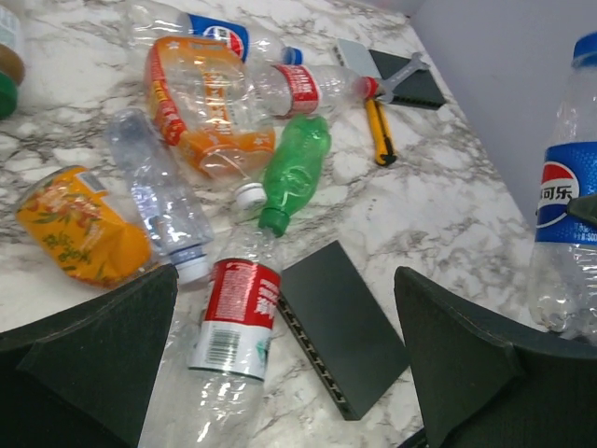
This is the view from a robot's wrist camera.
If you index the photo as a matrix with rows counted from the top, does the green bottle at (293, 172) sit in an earlier row than the blue-capped bottle at (150, 21)?
[A] yes [B] no
B
Someone behind the camera is looking at the blue-capped bottle at (150, 21). Which way should they turn their head to see the green bottle at (293, 172), left or right?
[A] left [B] right
B
If the green bottle at (293, 172) is nudged a bit to the right in the camera view, does the horizontal gap between it and the blue-capped bottle at (150, 21) shrink?
[A] yes [B] no
B
